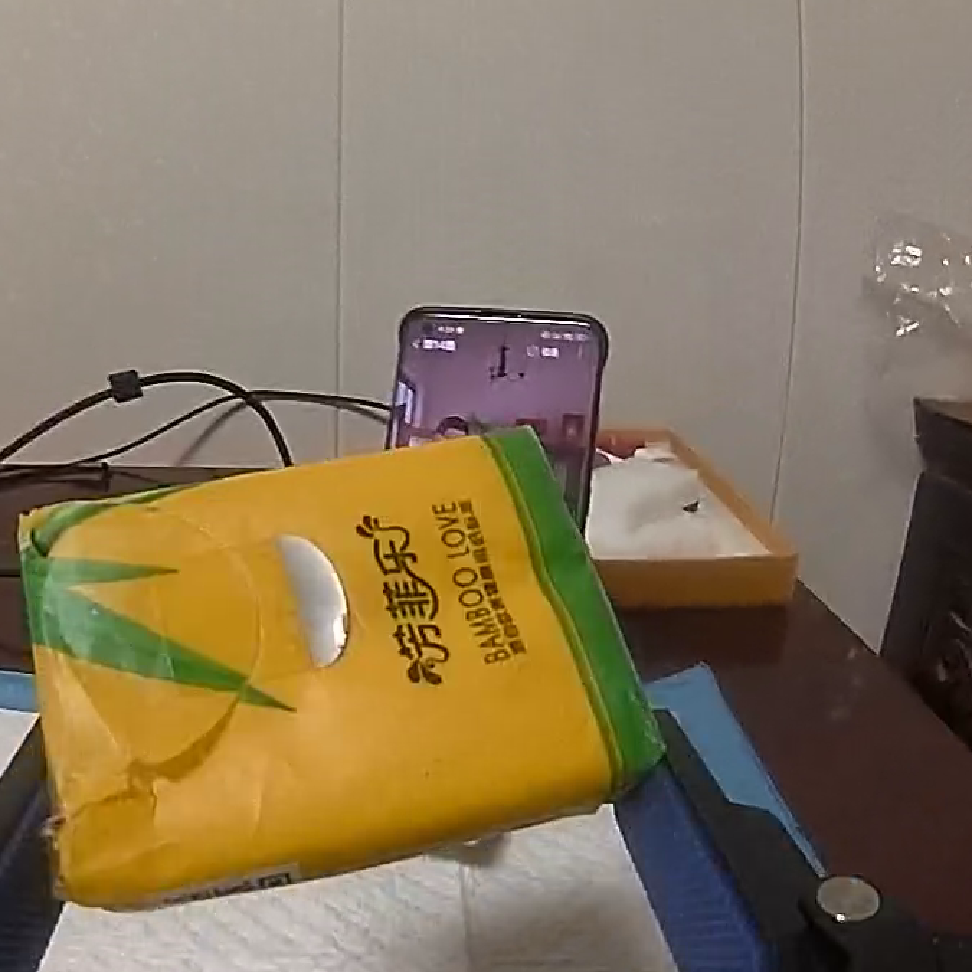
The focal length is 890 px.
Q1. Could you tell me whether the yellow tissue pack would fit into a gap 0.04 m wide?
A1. no

